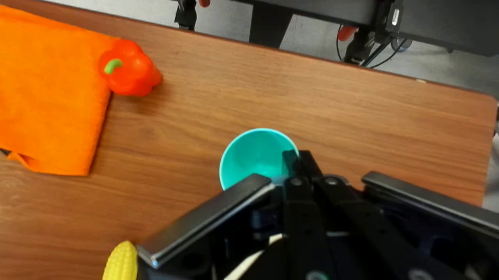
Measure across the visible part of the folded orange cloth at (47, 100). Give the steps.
Real size ≈ 16.3 cm
Edges: (38, 171), (58, 22)
Size in the image = √((58 − 38)² + (171 − 22)²) = 150 px
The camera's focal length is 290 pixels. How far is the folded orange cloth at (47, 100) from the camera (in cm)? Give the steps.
Depth = focal length × real size ÷ size in the image = 290 × 16.3 ÷ 150 = 31.5 cm
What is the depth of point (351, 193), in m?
0.12
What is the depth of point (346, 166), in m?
0.33
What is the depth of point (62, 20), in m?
0.33
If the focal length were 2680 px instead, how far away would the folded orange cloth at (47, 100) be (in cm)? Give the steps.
Depth = focal length × real size ÷ size in the image = 2680 × 16.3 ÷ 150 = 291.2 cm
